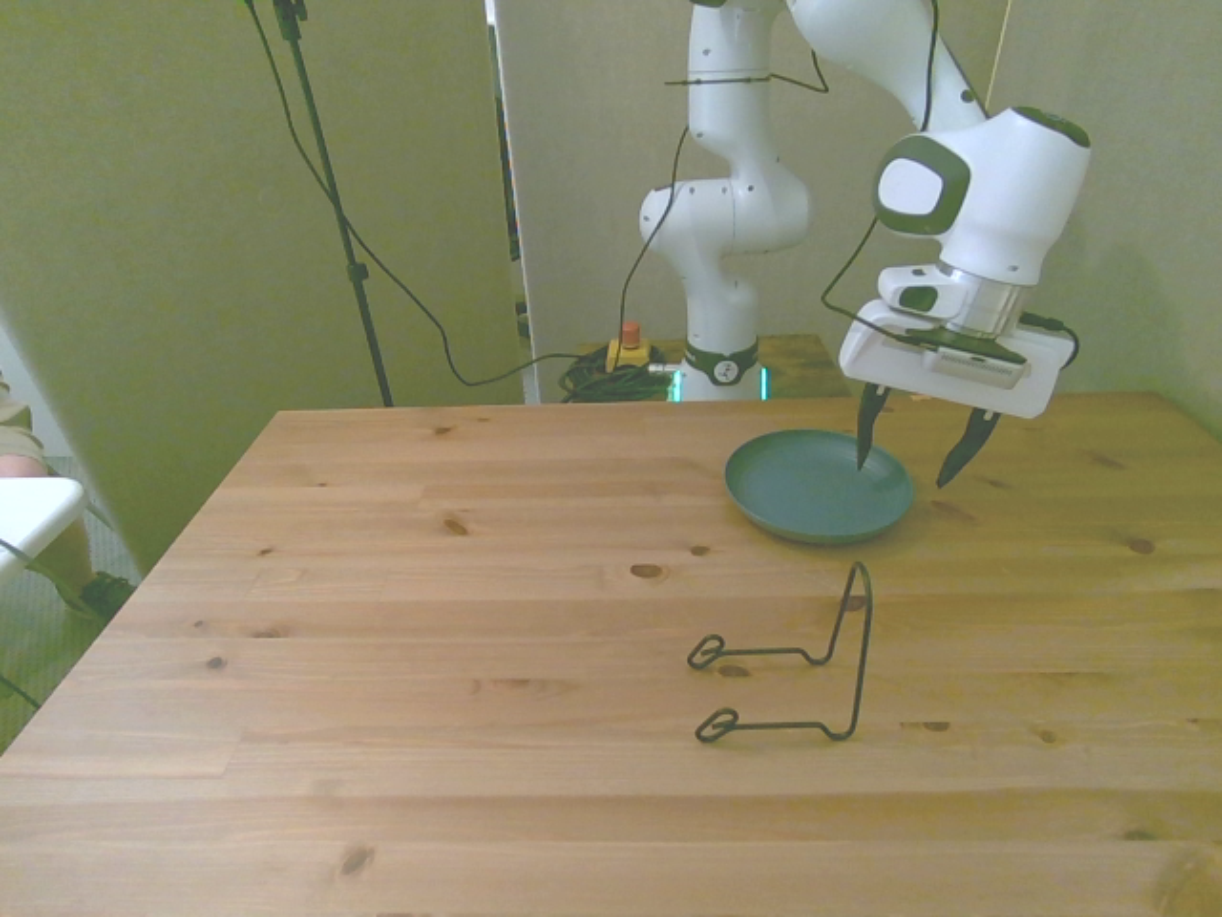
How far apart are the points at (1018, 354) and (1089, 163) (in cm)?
16.7
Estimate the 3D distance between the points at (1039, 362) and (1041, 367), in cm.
0.6
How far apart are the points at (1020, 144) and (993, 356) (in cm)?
18.6
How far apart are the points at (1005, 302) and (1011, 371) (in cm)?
8.1
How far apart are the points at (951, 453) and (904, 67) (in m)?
0.402
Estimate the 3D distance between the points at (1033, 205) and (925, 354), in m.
0.153
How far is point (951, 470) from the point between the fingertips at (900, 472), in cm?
5.0
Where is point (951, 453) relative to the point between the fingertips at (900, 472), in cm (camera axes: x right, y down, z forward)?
4.4, -2.0, -2.3
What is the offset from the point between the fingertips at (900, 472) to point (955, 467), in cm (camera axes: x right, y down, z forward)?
4.6, -0.6, -2.6
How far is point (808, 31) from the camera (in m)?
0.760
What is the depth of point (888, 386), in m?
0.732
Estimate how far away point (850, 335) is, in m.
0.716
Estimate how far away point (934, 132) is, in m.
0.672
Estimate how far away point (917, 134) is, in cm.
67.7
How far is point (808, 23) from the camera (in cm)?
75.3
